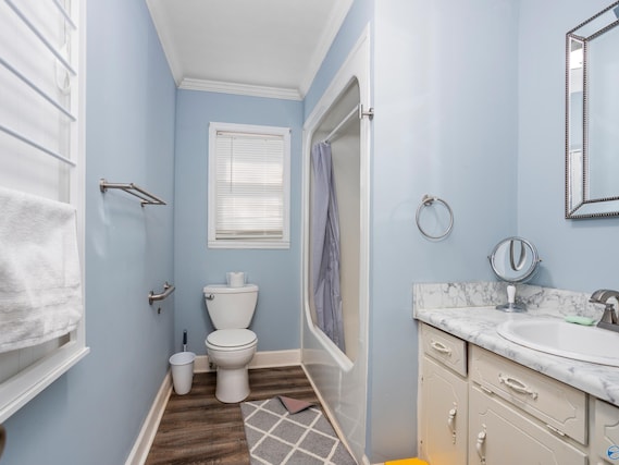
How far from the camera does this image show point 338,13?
189 centimetres

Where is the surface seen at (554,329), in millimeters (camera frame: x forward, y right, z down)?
(1242, 953, 377)

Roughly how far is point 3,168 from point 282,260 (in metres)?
2.28

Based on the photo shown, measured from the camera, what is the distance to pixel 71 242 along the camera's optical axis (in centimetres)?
85

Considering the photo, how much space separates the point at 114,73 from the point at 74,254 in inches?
32.9

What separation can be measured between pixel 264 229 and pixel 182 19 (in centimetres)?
162

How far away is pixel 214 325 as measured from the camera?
8.71 feet

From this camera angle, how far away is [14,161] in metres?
0.74

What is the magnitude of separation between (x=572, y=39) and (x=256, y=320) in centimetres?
272

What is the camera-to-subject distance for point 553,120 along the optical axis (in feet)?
4.78

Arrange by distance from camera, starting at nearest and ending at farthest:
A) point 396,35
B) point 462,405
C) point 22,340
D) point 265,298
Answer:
point 22,340 → point 462,405 → point 396,35 → point 265,298

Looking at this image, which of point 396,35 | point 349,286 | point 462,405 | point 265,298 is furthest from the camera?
point 265,298

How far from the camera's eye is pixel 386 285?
1472mm

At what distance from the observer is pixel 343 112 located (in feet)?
7.95

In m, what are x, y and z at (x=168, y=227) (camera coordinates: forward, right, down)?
(2.46, -1.07, -0.04)

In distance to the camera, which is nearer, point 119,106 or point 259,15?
point 119,106

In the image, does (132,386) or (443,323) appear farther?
(132,386)

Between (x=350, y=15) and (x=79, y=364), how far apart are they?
6.60ft

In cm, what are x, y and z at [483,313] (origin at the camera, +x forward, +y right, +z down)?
(144, 79, 36)

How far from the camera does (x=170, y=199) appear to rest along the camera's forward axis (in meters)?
2.55

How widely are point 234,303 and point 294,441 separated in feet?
3.71

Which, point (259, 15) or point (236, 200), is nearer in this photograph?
point (259, 15)

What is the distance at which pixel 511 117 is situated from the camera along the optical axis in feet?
5.34
